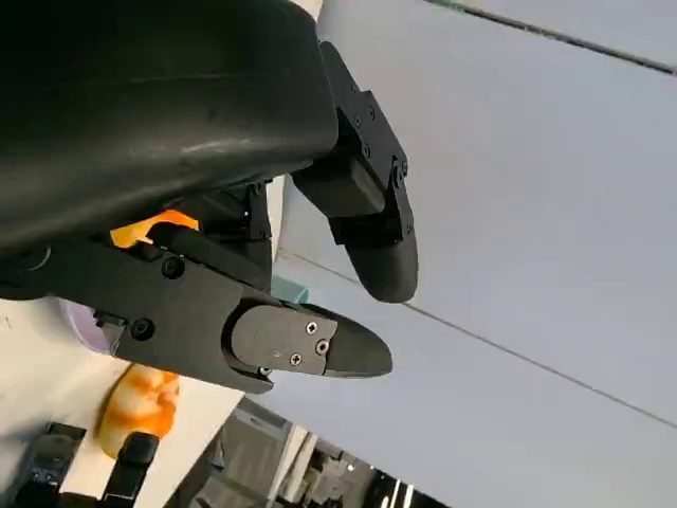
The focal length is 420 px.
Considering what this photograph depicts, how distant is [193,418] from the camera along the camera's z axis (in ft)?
2.00

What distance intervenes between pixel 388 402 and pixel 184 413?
329mm

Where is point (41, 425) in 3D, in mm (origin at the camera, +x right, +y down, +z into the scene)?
(-234, 132, 318)

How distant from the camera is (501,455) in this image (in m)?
0.67

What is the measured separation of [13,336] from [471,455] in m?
0.66

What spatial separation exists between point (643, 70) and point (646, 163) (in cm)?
9.6

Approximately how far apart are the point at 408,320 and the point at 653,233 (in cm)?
32.7

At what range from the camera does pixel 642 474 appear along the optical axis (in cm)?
59.1

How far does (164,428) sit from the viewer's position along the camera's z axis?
1.341 ft

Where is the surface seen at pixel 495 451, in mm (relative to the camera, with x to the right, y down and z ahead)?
(244, 318, 668)

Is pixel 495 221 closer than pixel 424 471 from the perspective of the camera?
Yes

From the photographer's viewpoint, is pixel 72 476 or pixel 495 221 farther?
pixel 495 221

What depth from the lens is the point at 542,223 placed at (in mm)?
510

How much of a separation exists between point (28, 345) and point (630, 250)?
0.59m

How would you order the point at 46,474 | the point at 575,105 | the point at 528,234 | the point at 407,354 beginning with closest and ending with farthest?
the point at 46,474
the point at 575,105
the point at 528,234
the point at 407,354

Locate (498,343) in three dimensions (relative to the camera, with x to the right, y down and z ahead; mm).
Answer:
(221, 126, 594)

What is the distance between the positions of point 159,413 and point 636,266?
0.55m

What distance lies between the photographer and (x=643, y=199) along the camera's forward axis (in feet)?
1.51

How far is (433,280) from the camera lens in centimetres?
59.5

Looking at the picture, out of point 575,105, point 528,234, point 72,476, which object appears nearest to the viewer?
point 72,476

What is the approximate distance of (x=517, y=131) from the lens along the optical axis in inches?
18.92

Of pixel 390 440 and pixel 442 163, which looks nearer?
pixel 442 163

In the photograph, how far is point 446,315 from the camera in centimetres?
60.8
